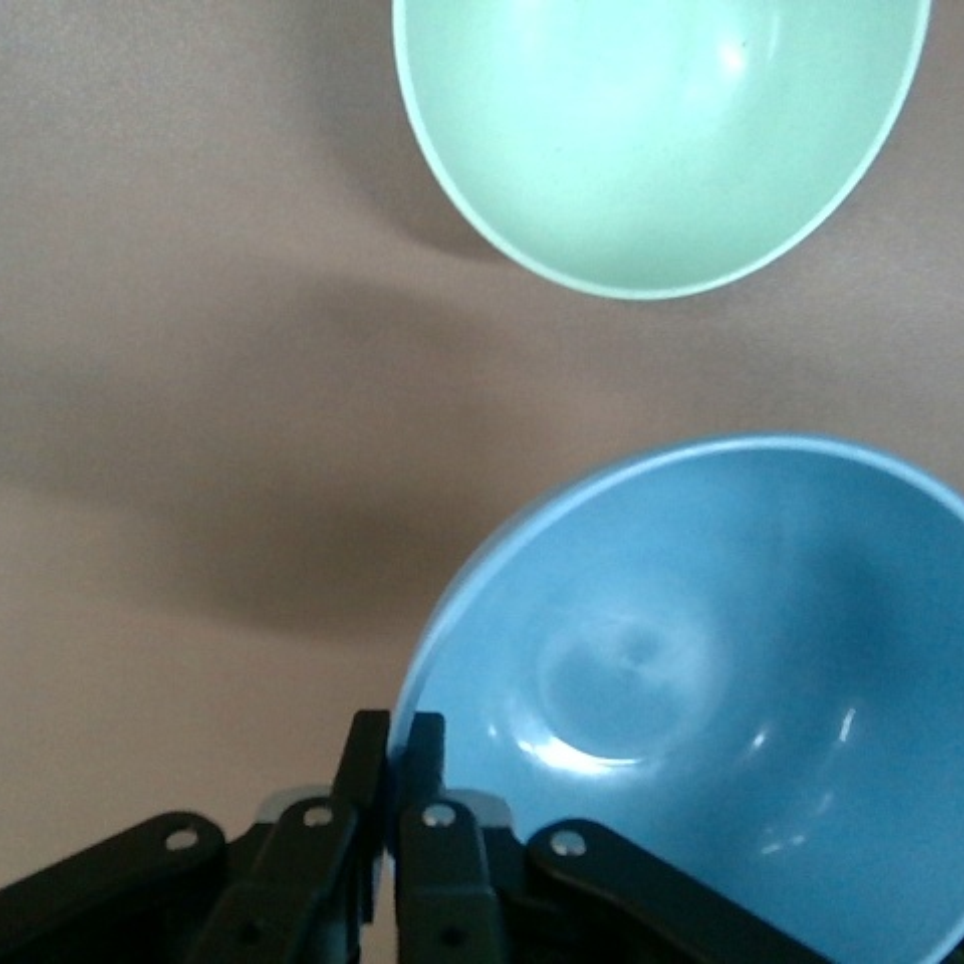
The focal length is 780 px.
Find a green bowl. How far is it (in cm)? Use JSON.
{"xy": [643, 149], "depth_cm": 24.3}
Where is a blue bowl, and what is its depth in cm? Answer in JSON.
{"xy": [758, 653], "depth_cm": 19.1}
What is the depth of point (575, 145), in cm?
24.2
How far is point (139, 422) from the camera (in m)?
0.27
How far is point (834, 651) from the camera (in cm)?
18.3
